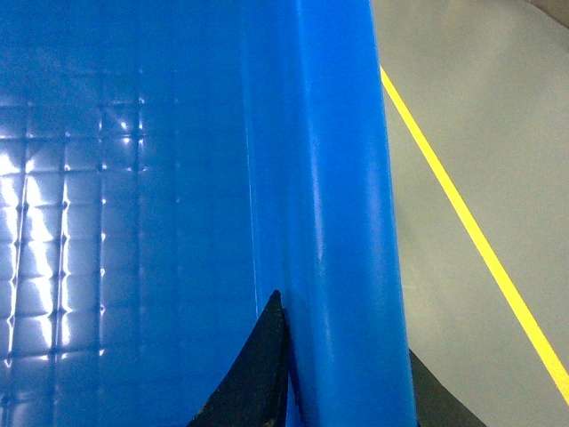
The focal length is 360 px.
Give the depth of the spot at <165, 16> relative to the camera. The depth is 23 centimetres.
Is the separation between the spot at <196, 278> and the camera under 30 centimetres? yep
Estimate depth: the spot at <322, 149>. Estimated at 7 centimetres.
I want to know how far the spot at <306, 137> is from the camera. Estimated at 7 centimetres.
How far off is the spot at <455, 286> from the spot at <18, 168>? Looks like 128 centimetres.
